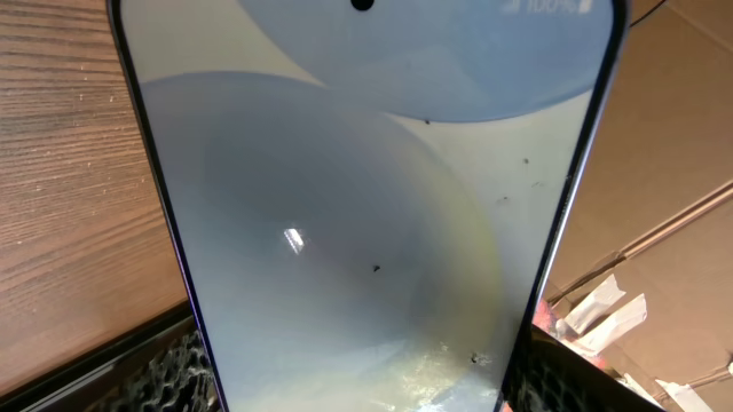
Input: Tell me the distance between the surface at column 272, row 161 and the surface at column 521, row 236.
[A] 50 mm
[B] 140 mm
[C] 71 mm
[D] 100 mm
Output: A
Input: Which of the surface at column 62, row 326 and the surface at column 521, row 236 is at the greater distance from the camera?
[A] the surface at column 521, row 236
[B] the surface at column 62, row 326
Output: B
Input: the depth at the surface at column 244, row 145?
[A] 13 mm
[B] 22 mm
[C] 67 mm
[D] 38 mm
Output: C
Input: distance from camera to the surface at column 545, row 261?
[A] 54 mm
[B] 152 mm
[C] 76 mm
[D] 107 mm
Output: C
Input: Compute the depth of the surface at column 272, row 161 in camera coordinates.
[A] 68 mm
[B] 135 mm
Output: A
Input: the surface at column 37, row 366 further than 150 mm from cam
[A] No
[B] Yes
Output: B
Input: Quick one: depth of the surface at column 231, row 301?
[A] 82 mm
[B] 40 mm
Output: A
